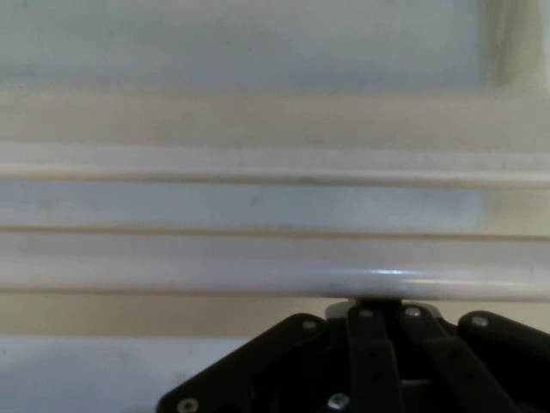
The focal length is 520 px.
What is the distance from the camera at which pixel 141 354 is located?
24.9cm

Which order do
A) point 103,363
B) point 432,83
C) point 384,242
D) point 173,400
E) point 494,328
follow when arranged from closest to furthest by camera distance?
point 173,400
point 494,328
point 384,242
point 103,363
point 432,83

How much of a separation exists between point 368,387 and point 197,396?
1.31 inches

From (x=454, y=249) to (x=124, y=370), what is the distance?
0.538 feet

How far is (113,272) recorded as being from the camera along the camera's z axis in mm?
163

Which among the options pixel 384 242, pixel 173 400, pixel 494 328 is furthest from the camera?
pixel 384 242

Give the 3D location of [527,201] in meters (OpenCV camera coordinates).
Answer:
(0.130, -0.002, 0.272)

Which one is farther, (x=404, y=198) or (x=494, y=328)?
(x=404, y=198)

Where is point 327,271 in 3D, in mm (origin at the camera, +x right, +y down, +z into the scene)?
(16, 20, 161)

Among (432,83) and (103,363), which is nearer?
(103,363)

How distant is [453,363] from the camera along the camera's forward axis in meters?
0.108

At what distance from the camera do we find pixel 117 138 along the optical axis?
138 millimetres

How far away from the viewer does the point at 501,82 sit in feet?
0.946

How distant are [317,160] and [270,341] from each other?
4.7cm

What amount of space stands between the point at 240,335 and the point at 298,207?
71 millimetres

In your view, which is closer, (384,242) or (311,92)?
(384,242)

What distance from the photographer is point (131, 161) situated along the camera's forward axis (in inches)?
5.23

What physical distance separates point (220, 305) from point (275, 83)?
0.416ft

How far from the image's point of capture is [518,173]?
0.131 m

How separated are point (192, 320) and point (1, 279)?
107mm

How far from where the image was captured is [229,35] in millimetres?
302

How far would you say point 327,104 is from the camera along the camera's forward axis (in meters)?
0.147

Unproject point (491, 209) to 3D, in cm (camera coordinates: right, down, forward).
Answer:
(11.1, 0.2, 27.1)
